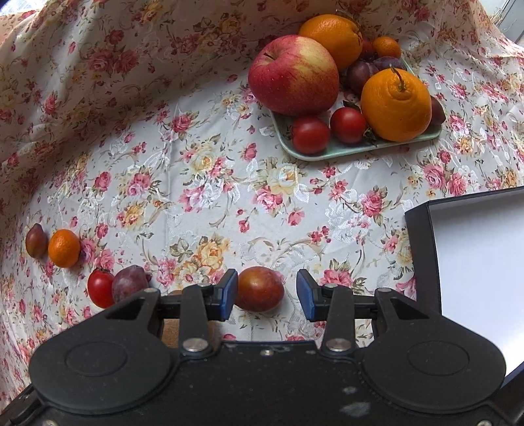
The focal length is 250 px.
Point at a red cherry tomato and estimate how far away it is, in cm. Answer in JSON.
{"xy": [310, 132], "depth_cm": 19.5}
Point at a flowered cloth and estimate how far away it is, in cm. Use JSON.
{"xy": [139, 141], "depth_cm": 23.5}
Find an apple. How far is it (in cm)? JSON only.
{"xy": [293, 76], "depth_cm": 16.3}
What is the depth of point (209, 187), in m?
0.219
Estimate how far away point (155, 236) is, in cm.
21.1
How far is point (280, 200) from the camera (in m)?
0.212
